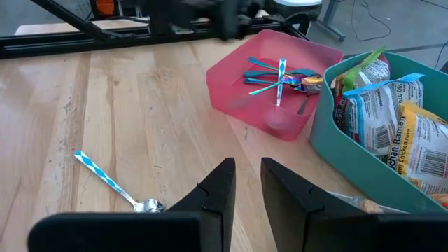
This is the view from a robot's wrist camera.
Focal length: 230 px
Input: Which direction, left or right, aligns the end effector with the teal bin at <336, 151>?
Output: right
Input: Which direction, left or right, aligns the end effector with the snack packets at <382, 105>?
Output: right
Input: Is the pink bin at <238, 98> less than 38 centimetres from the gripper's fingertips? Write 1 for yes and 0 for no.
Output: 1
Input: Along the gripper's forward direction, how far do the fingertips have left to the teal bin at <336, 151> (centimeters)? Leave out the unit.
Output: 19.8
